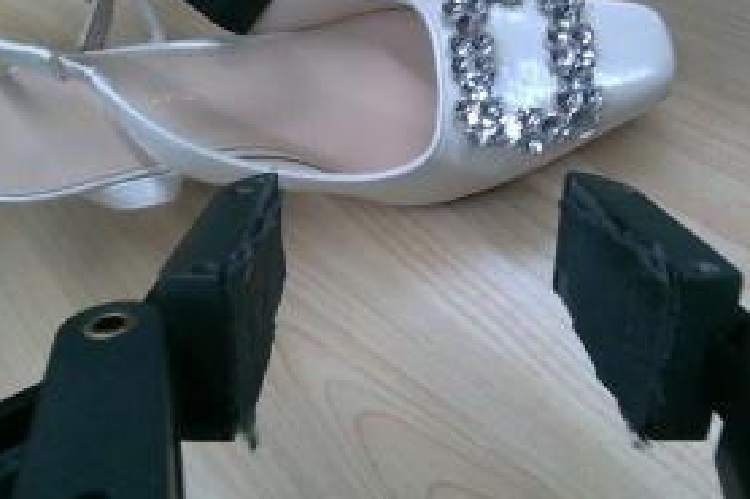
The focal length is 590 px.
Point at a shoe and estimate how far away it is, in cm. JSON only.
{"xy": [392, 95], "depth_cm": 19.9}
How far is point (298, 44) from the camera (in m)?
0.208
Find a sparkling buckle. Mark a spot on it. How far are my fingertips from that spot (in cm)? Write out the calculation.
Where the fingertips would meet: at (419, 220), depth ~ 11.2 cm
Sparkling buckle: at (535, 125), depth ~ 16.6 cm
Ahead = object depth - fingertip depth = 16.6 - 11.2 = 5.4 cm
Right of the fingertips ~ 3.7 cm
Down from the fingertips ~ -2.4 cm
Distance = sqrt(ahead**2 + right**2 + down**2) = sqrt(5.4**2 + 3.7**2 + (-2.4)**2) = 7.0 cm
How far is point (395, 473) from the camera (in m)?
0.170
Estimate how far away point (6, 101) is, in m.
0.197
